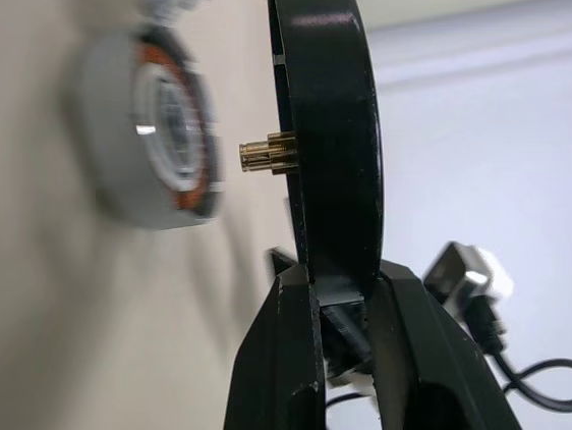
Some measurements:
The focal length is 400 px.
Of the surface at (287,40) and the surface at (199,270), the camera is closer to the surface at (287,40).
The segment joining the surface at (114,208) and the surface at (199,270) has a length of 9.8 centimeters.
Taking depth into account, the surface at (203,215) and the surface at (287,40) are 13.1 centimeters apart.
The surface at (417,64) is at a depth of 102.1 centimeters.
